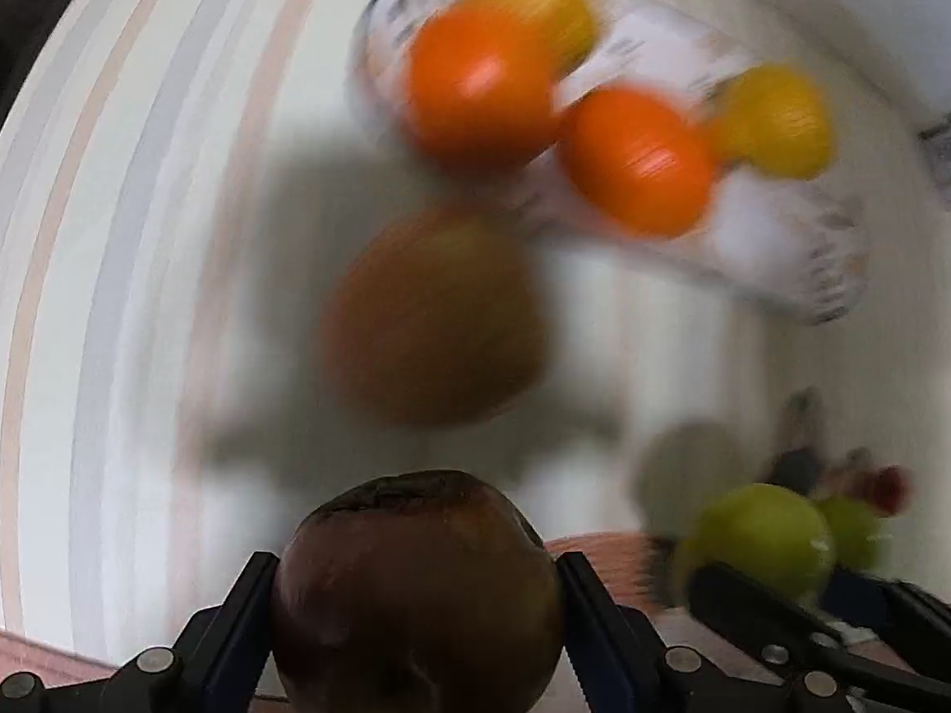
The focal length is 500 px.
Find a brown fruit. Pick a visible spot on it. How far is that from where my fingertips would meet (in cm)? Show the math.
Where the fingertips would meet: at (414, 557), depth: about 13.1 cm
Brown fruit: at (432, 329), depth: about 11.6 cm
Ahead = object depth - fingertip depth = 11.6 - 13.1 = -1.5 cm
Right of the fingertips: about 0.4 cm
Down from the fingertips: about -5.7 cm
Distance = sqrt(ahead^2 + right^2 + down^2) = sqrt((-1.5)^2 + 0.4^2 + (-5.7)^2) = 5.9 cm
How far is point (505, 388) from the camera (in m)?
0.130
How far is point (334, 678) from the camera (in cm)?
6.7
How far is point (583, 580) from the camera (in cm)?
8.5
